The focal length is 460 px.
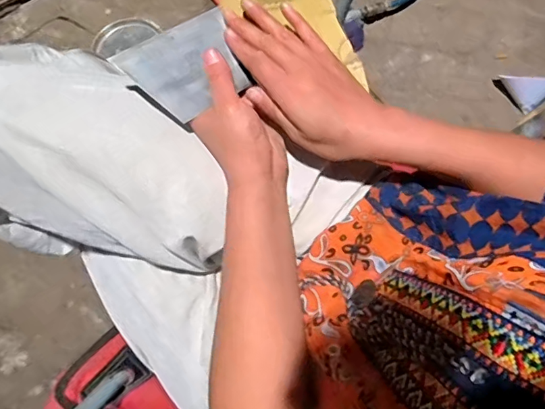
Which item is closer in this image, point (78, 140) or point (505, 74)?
point (78, 140)

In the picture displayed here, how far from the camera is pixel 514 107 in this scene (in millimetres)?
930

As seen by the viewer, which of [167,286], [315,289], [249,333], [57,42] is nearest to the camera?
[249,333]

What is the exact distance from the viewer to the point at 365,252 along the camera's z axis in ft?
1.334

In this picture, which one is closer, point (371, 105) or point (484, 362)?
point (484, 362)

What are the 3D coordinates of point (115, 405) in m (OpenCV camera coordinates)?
(-0.153, 0.201, 0.530)

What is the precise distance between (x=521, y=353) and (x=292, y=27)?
31.5cm

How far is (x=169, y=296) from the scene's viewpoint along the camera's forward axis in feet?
1.535

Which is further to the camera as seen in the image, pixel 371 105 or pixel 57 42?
pixel 57 42

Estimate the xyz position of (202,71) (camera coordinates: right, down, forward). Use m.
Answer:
(-0.060, -0.119, 0.412)

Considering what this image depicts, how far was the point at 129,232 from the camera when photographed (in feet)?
1.363

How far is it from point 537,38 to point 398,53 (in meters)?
0.334

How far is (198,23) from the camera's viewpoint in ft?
1.347

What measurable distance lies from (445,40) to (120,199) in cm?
87.4

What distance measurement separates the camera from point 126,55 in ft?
1.276

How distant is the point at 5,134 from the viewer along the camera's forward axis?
36.9 centimetres

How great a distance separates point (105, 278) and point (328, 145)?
0.262 meters

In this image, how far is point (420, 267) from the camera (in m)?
0.340

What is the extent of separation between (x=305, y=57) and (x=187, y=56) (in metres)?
0.103

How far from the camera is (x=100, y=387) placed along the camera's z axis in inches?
20.35

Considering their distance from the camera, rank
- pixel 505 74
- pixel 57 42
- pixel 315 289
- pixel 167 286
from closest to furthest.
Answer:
1. pixel 315 289
2. pixel 167 286
3. pixel 505 74
4. pixel 57 42

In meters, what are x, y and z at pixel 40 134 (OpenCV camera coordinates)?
(-0.169, -0.055, 0.374)

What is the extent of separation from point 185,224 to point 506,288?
26.2 centimetres
